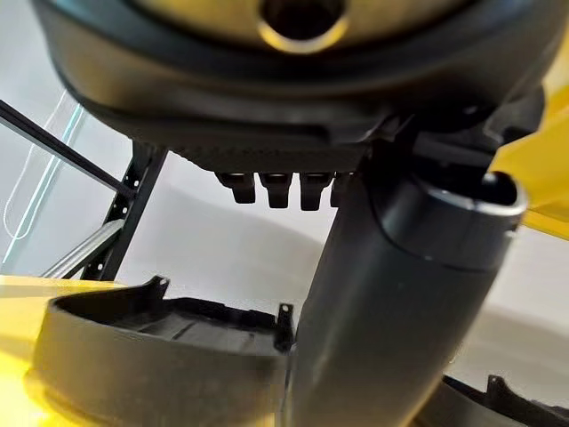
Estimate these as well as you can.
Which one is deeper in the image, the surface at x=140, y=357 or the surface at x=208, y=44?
The surface at x=140, y=357 is further.
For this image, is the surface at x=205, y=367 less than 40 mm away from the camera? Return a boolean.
False
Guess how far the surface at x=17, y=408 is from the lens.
Estimated at 86 mm.
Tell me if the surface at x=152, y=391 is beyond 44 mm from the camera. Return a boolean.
True
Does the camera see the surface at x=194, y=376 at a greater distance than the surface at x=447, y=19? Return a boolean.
True
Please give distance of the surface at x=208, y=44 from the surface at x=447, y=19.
I get 37 mm.
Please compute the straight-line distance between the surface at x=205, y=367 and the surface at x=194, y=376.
Somewhere around 5 mm.
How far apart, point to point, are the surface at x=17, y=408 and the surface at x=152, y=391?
Close to 59 mm.
